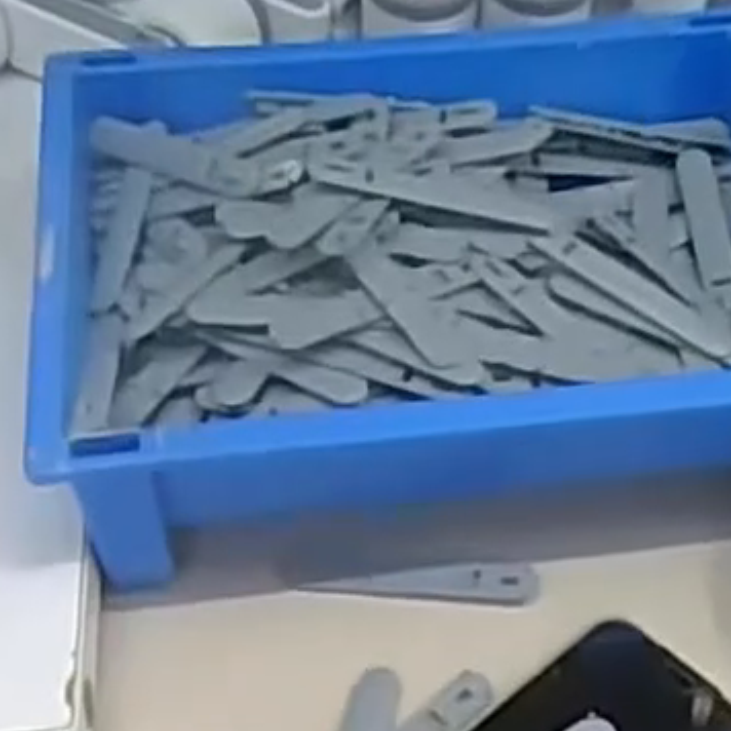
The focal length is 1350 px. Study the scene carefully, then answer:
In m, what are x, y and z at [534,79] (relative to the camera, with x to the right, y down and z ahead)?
(0.073, -0.123, 0.579)

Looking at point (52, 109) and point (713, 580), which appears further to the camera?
point (52, 109)

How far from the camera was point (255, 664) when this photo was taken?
478 mm

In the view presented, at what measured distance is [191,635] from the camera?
48.8 centimetres

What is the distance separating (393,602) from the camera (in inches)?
19.44

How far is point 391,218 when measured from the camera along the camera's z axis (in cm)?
50.7

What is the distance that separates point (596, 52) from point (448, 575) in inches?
9.36

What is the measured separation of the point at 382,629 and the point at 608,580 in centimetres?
8.5

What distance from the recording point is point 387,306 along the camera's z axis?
0.484 meters

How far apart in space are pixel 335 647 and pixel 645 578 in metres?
0.117

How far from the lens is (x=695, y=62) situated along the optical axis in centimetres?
58.5

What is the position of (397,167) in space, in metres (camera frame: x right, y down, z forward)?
(0.012, -0.076, 0.520)

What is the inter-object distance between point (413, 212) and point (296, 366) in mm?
80

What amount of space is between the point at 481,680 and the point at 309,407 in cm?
11.3

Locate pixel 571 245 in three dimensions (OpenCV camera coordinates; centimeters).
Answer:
(8.0, -4.6, 51.7)

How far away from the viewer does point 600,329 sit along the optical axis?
500 mm

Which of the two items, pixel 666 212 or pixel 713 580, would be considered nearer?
pixel 713 580

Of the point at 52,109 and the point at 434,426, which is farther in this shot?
the point at 52,109

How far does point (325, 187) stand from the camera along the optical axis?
50.4 cm

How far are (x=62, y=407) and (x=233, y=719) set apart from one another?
121mm

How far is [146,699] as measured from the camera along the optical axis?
46.7cm
